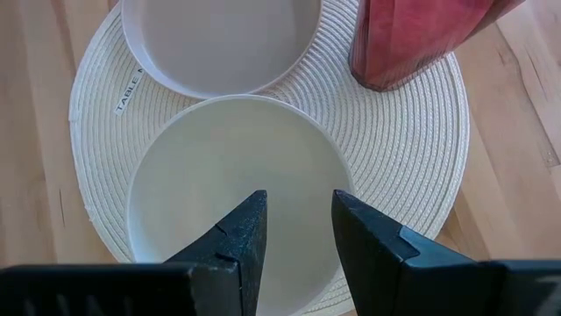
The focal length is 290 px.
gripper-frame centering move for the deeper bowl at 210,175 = Left by 7 cm / down by 4 cm.
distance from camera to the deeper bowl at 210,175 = 24 cm.
